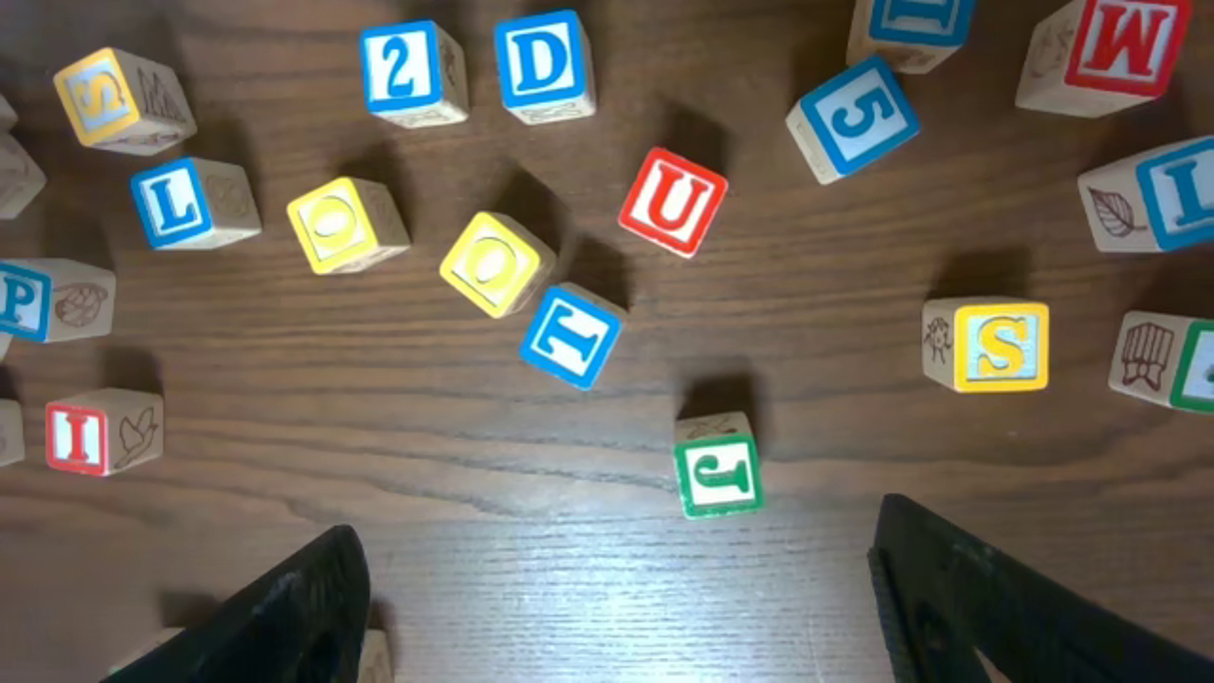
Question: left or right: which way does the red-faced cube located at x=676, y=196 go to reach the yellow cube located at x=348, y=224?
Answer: left

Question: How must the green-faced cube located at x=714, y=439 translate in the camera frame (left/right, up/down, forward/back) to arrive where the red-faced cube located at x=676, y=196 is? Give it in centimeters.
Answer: 1.5 centimeters to the left, 8.7 centimeters up, 1.0 centimeters back

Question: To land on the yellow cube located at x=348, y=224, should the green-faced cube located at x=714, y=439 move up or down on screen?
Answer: up

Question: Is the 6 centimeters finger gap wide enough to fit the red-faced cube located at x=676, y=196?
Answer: yes

